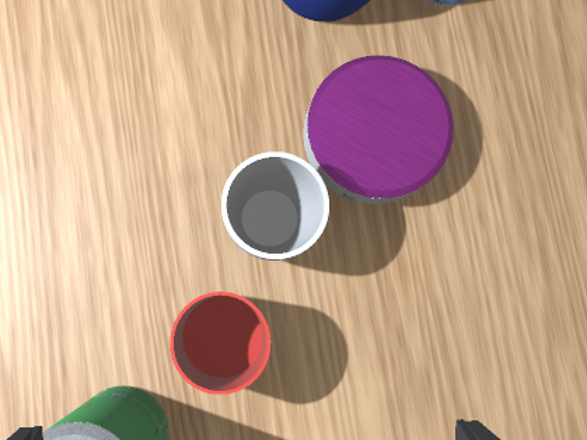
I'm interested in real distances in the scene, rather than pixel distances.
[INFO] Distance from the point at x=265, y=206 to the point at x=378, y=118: 0.086 m
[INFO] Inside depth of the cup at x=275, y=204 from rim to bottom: 0.066 m
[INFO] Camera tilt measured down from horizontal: 83 degrees
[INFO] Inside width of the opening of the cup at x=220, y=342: 0.048 m
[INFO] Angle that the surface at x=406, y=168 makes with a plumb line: 90 degrees
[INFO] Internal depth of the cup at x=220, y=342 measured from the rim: 0.057 m
